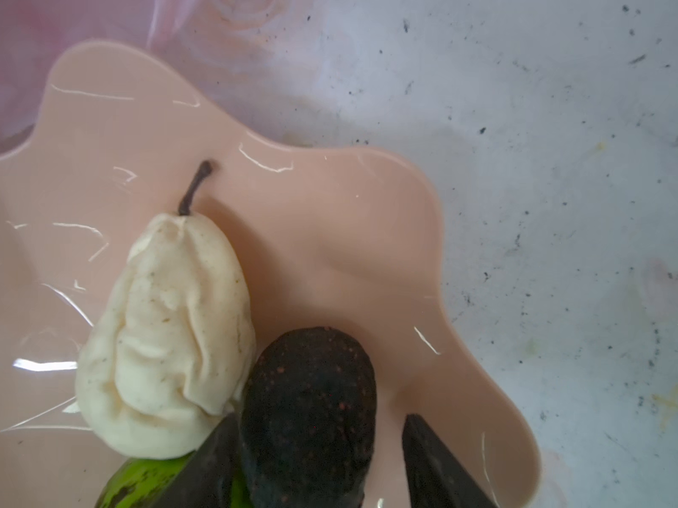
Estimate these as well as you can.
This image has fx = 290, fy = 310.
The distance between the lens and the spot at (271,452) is 3.6 in.
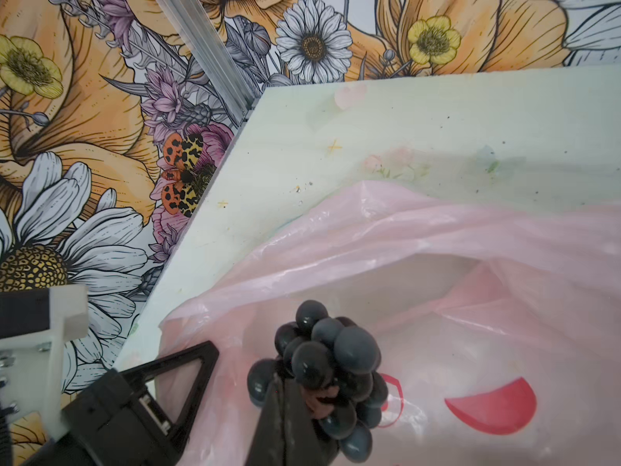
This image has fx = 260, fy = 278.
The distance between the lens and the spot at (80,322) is 6.3 in.
